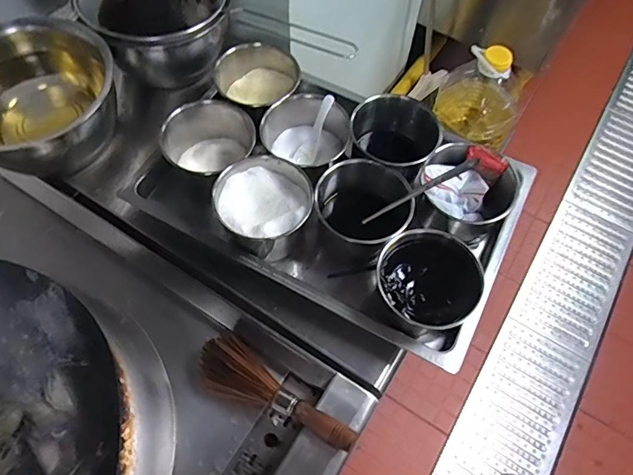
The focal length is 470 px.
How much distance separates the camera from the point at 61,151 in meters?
0.786

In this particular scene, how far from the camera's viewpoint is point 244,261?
74.0 cm

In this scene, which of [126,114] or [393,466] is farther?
[393,466]

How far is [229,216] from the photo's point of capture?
71.7 centimetres

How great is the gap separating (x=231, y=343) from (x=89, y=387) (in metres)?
0.209

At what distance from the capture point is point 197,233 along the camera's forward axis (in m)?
0.766

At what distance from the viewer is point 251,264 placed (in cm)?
73.6

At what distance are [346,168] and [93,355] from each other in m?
0.459

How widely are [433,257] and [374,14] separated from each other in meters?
0.939

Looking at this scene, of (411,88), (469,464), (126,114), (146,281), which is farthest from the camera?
(411,88)

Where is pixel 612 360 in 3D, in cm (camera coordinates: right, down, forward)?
(112.5, 46.8, 179.8)

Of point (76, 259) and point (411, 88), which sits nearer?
point (76, 259)

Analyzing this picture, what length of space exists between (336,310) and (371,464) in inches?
34.00

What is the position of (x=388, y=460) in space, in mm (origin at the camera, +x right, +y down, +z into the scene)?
(211, 657, 1392)

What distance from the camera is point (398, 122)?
33.42 inches

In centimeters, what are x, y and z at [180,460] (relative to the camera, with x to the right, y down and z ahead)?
(-20.2, 33.2, 70.5)

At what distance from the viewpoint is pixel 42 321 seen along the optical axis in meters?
0.620

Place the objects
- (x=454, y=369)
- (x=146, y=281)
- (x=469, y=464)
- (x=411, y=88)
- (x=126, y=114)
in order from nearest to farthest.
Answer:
(x=454, y=369) → (x=146, y=281) → (x=126, y=114) → (x=469, y=464) → (x=411, y=88)

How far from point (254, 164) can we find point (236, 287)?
0.662 feet

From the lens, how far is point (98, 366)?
613 millimetres

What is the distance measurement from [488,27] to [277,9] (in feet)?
2.997

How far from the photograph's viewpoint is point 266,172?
0.775m

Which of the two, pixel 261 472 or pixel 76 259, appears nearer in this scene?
pixel 261 472
